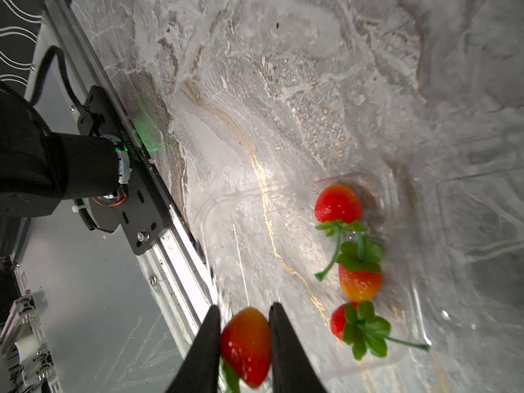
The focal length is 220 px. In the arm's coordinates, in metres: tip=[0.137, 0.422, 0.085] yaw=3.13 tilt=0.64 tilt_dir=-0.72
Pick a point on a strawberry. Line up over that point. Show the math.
Strawberry: pixel (245, 337)
Going straight down, the gripper lands at: (302, 260)
Offset right in the image: about 0.008 m (as if seen from straight overhead; perspective puts the point's pixel left of the landing spot)
Offset up in the image: about 0.007 m (as if seen from straight overhead; perspective puts the point's pixel below the landing spot)
Image right, in the arm's axes = (cos(yaw), sin(yaw)) = (cos(3.13), sin(3.13)) = (-1.000, 0.012)
Image up, in the arm's axes = (-sin(yaw), cos(yaw)) = (-0.012, -1.000)
Move = offset right * image right + offset up * image up = 0.008 * (-1.000, 0.012) + 0.007 * (-0.012, -1.000) = (-0.008, -0.007) m
New position = tip + move = (0.137, 0.422) + (-0.008, -0.007) = (0.129, 0.415) m
Distance to move = sqrt((-0.008)^2 + (-0.007)^2) = 0.011 m
Lined up before moving (within 0.02 m)? 0.011 < 0.02, so yes
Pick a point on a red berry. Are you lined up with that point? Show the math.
Red berry: pixel (339, 206)
Going straight down, the gripper lands at: (302, 260)
Offset right in the image: about 0.027 m
Offset up in the image: about 0.041 m
Image right, in the arm's axes = (cos(yaw), sin(yaw)) = (cos(3.13), sin(3.13)) = (-1.000, 0.012)
Image up, in the arm's axes = (-sin(yaw), cos(yaw)) = (-0.012, -1.000)
Move = offset right * image right + offset up * image up = 0.027 * (-1.000, 0.012) + 0.041 * (-0.012, -1.000) = (-0.027, -0.041) m
New position = tip + move = (0.137, 0.422) + (-0.027, -0.041) = (0.110, 0.381) m
Distance to move = sqrt((-0.027)^2 + (-0.041)^2) = 0.049 m
Lined up (within 0.02 m)? 0.049 >= 0.02, so no
